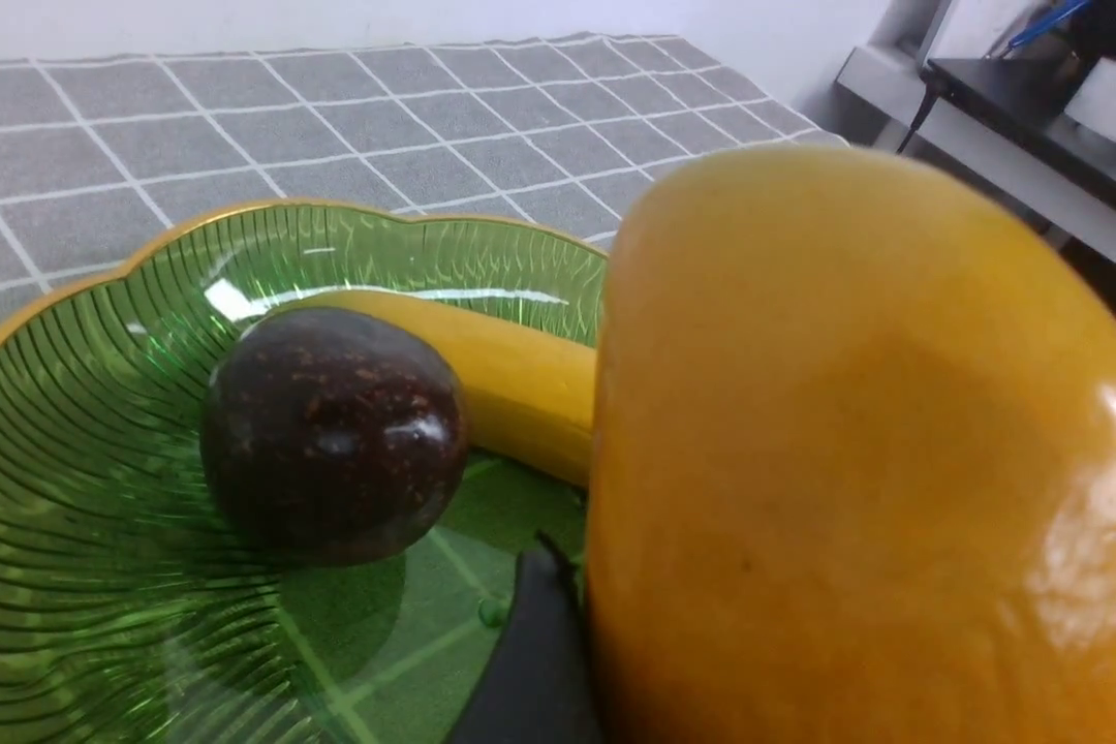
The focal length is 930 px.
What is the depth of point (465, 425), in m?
0.221
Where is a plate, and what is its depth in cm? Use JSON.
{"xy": [40, 403], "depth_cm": 20.3}
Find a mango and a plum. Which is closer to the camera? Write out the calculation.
Mango: pixel (837, 465), depth ≈ 7.4 cm
Plum: pixel (331, 434), depth ≈ 19.4 cm
Depths: 7.4 < 19.4
Closer: mango
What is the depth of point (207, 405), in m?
0.205
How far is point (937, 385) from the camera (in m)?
0.072
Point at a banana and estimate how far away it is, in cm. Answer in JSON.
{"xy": [517, 367], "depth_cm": 26.1}
